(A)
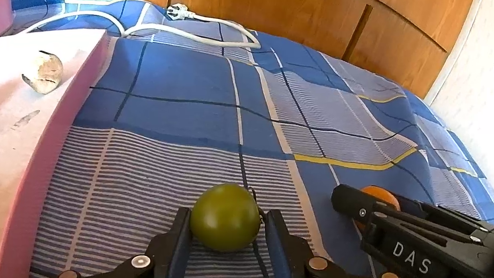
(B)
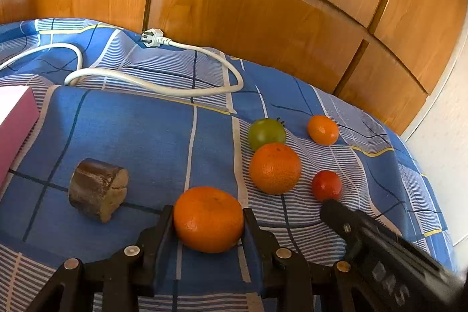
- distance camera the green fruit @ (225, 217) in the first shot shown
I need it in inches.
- 4.1 inches.
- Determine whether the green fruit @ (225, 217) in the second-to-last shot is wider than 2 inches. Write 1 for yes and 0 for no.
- 0
